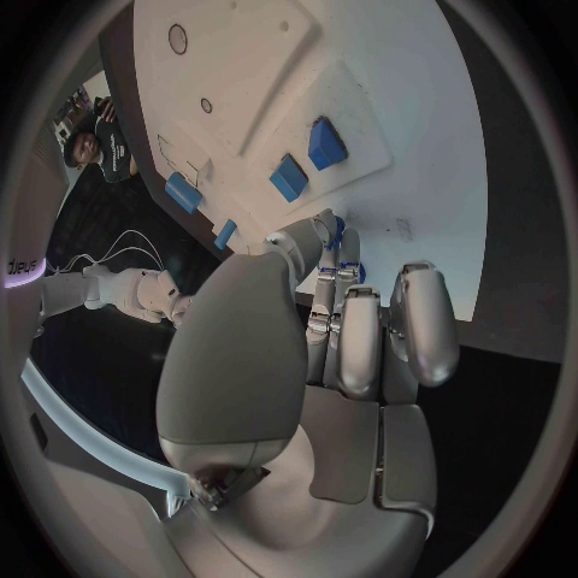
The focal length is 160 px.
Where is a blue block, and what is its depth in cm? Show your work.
Position in the image: (288, 177)
Edges: (278, 165), (300, 192)
Size in the image = sqrt((300 - 278)^2 + (192 - 165)^2) = 35 px
Physical size ≈ 2.1 cm
Distance from the camera = focal length * physical size / size in the image = 160 * 2.1 / 35 = 9.6 cm
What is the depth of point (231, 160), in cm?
14.2
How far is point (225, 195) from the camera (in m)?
0.203
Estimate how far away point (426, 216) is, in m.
0.085
